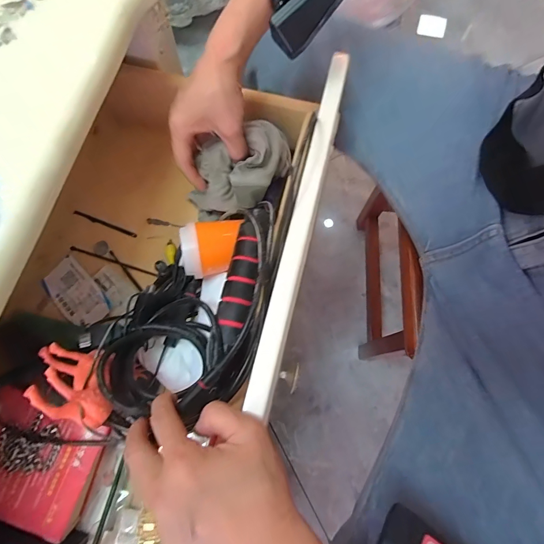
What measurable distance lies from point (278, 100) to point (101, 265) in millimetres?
288

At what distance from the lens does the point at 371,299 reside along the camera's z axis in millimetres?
669

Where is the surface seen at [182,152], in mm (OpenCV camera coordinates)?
(-92, -123, 350)

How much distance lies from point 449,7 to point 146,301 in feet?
3.872

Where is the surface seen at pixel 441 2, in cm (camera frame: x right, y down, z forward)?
(47.8, -76.2, 97.4)

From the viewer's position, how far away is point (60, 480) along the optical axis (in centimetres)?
30.4

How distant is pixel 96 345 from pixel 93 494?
14.4 cm

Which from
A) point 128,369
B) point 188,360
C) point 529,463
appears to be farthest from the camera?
point 188,360

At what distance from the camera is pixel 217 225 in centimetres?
35.7

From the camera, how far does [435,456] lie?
25.7 cm

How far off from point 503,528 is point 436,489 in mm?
39

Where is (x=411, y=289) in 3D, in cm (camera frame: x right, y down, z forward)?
(16.2, 2.0, 41.1)

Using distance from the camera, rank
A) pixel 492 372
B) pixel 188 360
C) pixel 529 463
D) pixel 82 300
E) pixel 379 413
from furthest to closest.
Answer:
pixel 379 413 > pixel 82 300 > pixel 188 360 > pixel 492 372 > pixel 529 463

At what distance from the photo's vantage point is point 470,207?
319 mm

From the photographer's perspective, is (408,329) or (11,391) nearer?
(11,391)

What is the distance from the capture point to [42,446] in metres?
0.306

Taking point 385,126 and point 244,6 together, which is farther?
point 385,126

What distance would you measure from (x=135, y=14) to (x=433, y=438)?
0.432m

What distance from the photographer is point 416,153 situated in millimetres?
364

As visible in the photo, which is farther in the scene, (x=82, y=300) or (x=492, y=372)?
(x=82, y=300)

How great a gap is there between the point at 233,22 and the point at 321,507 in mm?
704

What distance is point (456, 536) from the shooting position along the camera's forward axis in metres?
0.226

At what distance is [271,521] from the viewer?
0.196 meters
